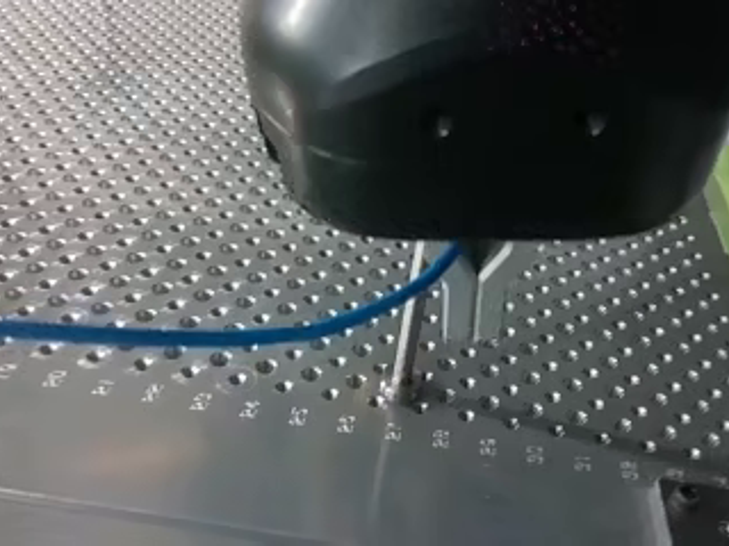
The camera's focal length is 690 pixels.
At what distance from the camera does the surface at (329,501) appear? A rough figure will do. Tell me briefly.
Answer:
The depth of the surface at (329,501) is 0.26 m.
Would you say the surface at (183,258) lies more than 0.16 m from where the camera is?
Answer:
yes
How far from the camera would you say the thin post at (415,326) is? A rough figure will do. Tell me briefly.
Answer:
Looking through the camera, the thin post at (415,326) is about 0.28 m away.
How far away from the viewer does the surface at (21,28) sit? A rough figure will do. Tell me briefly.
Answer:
Relative to the camera, the surface at (21,28) sits at a depth of 0.57 m.
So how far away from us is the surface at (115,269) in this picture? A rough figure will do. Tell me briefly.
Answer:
Seen from the camera, the surface at (115,269) lies at a depth of 0.35 m.
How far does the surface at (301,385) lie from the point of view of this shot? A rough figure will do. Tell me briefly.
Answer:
The distance between the lens and the surface at (301,385) is 0.30 m.
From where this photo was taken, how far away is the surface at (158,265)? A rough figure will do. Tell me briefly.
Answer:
The surface at (158,265) sits 0.36 m from the camera.
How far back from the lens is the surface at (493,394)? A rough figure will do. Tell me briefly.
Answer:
The camera sees the surface at (493,394) at a depth of 0.31 m.
